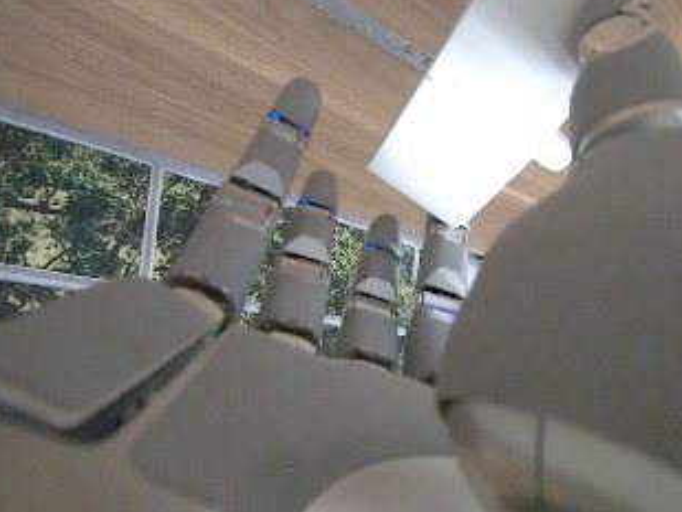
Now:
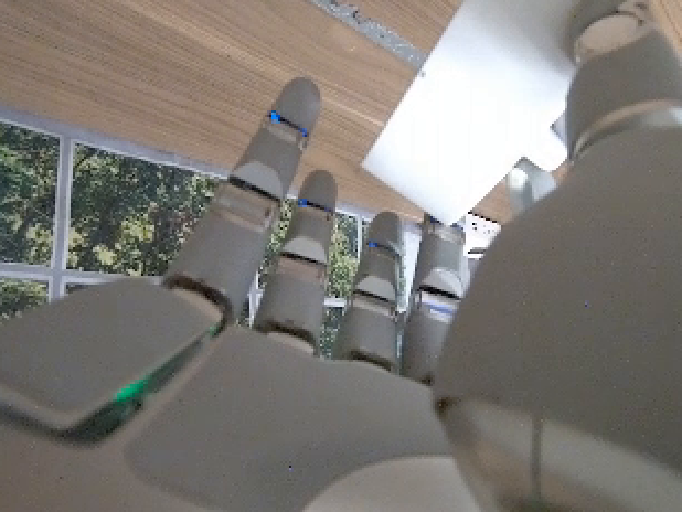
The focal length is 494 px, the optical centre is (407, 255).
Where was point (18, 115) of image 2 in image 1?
[119, 146]
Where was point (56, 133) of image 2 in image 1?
[149, 162]
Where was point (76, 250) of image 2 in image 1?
[159, 270]
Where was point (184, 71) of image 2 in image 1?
[265, 110]
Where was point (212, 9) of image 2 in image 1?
[295, 56]
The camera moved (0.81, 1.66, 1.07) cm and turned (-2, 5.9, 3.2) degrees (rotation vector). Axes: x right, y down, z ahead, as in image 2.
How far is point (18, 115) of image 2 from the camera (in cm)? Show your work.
Same point in image 1: (119, 146)
Lens distortion: small, but non-square pixels can throw off triangulation
Estimated depth ≈ 44.8 cm
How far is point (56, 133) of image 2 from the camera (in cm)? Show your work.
Same point in image 1: (149, 162)
Lens distortion: small, but non-square pixels can throw off triangulation
Estimated depth ≈ 47.1 cm
